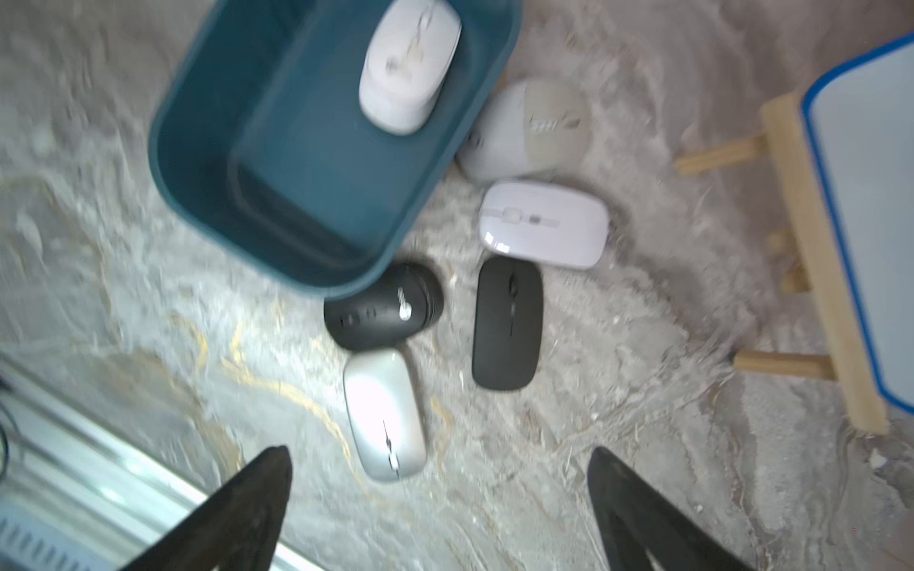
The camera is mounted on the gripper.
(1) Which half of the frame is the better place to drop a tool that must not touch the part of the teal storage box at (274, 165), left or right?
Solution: right
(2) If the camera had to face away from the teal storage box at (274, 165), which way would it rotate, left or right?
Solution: right
